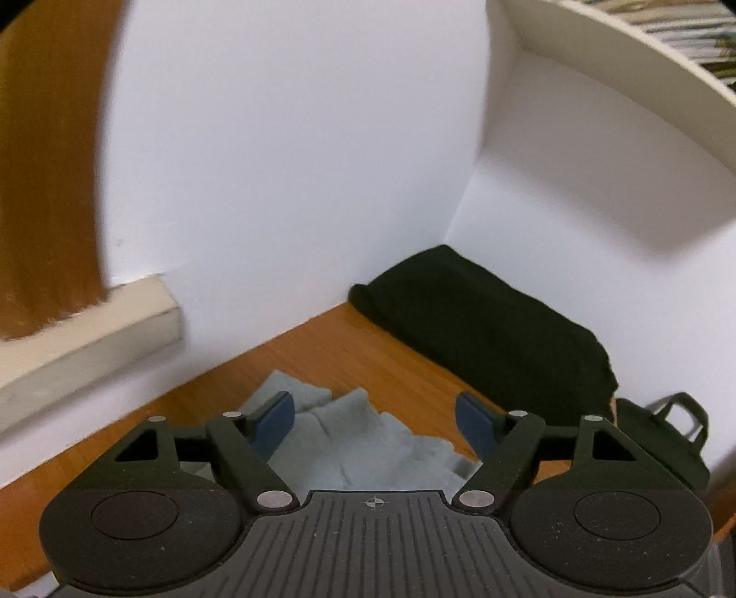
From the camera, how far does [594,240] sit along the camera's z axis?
488mm

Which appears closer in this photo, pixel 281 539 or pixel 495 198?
pixel 281 539

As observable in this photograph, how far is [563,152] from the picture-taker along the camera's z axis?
45.8 centimetres

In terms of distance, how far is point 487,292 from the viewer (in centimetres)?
53.6

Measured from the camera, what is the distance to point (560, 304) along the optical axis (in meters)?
0.56

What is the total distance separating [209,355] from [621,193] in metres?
0.61

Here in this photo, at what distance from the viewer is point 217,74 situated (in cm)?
14.1

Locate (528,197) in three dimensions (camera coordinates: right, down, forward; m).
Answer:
(0.258, -0.200, 0.517)

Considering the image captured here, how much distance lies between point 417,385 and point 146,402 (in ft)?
0.85

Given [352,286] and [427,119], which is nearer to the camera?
[427,119]

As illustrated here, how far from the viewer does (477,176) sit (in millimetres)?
543

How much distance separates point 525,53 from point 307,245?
495 mm

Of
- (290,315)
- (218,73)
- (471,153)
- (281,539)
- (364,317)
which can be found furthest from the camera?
(471,153)

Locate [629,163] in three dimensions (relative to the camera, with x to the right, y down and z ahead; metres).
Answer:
(0.411, -0.247, 0.405)

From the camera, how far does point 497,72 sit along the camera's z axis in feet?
1.33

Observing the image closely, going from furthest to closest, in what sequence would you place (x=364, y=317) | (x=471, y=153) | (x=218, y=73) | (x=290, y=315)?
(x=471, y=153)
(x=364, y=317)
(x=290, y=315)
(x=218, y=73)

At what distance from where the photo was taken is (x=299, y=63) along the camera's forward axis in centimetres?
18.0

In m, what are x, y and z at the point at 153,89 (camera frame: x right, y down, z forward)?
(-0.108, -0.111, 0.116)

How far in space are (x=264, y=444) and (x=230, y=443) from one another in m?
0.03

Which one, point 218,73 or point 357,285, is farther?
point 357,285

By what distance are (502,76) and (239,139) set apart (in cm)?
46.5

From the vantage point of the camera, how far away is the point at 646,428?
1.646 ft

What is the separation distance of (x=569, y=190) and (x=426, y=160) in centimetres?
26.6
